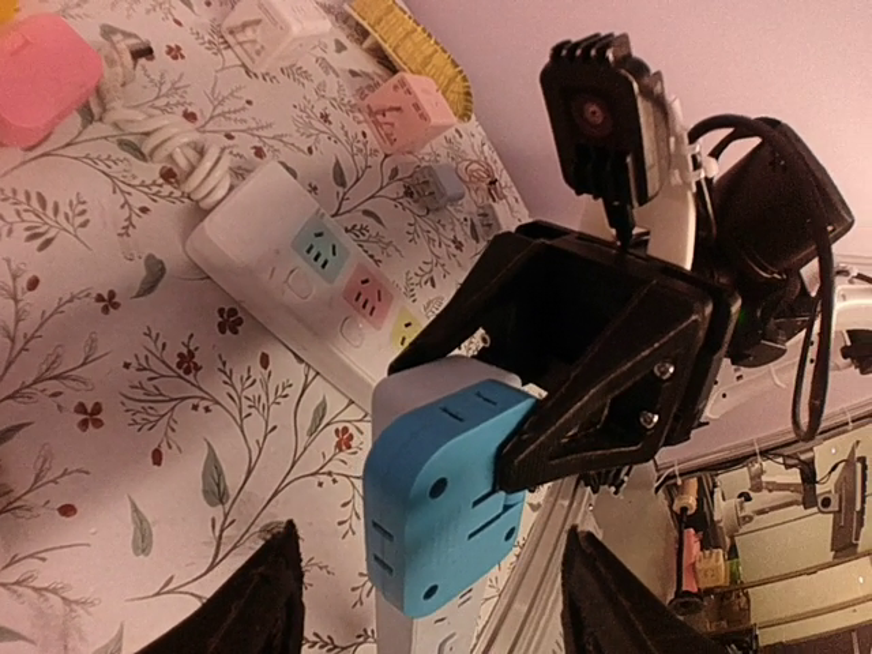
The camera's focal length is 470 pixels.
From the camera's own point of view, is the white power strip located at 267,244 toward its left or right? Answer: left
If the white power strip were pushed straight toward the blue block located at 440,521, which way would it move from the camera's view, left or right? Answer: right
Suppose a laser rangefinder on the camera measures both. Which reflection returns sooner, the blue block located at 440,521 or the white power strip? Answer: the blue block
